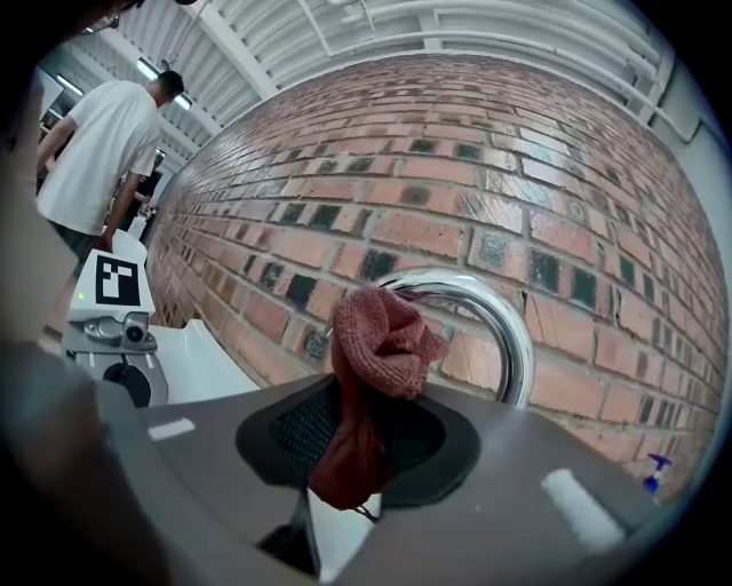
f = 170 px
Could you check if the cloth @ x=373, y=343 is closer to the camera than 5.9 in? yep
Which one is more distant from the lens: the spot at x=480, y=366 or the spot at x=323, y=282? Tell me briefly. I'd go with the spot at x=323, y=282.
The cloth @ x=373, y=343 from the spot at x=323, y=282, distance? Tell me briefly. I'd say 6.8 in.
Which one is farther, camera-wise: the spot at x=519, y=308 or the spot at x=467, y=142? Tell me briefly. The farther one is the spot at x=467, y=142.
